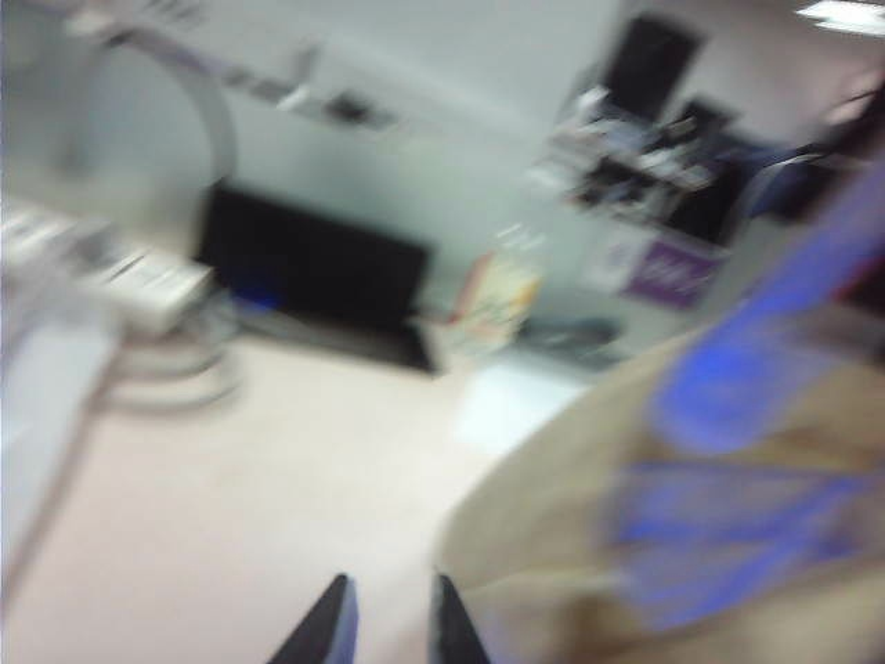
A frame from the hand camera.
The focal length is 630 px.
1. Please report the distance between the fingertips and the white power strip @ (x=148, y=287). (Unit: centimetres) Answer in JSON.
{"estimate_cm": 43.4}
